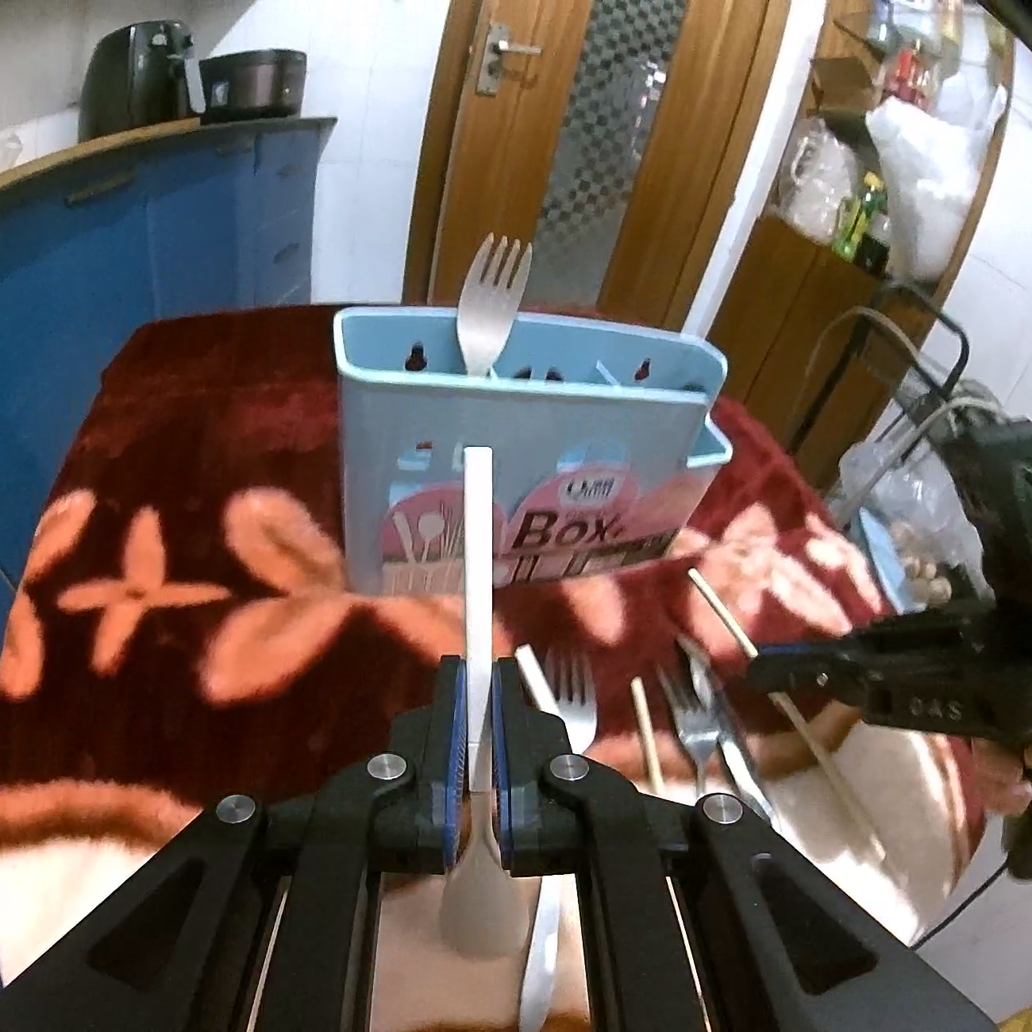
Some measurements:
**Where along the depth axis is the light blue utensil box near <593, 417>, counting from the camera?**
Somewhere near 172 millimetres.

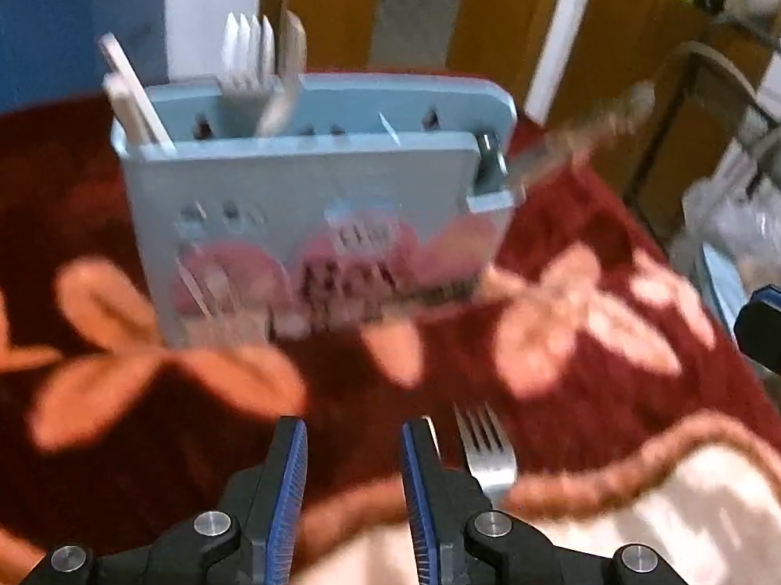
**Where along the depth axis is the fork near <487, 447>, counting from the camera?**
Somewhere near 212 millimetres.

